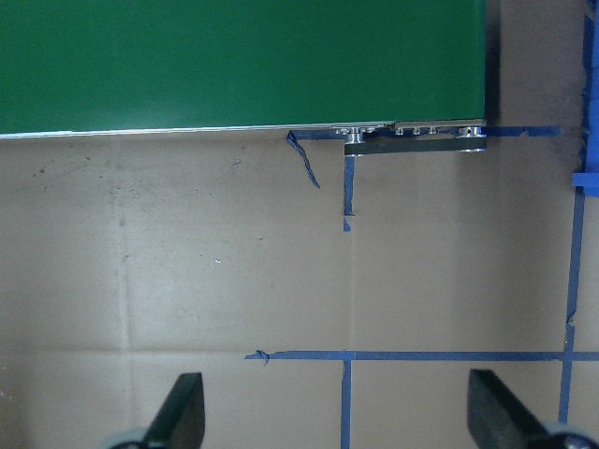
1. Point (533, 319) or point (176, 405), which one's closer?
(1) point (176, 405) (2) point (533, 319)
1
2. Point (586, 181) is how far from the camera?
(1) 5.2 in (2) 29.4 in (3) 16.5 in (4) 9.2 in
3
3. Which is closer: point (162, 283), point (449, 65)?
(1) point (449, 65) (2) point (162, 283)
1
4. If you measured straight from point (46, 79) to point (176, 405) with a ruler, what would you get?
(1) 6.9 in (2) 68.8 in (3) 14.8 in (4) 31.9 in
3
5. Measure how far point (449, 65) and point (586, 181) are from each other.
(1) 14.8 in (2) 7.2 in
2
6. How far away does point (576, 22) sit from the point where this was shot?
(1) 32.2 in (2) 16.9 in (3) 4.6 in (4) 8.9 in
2
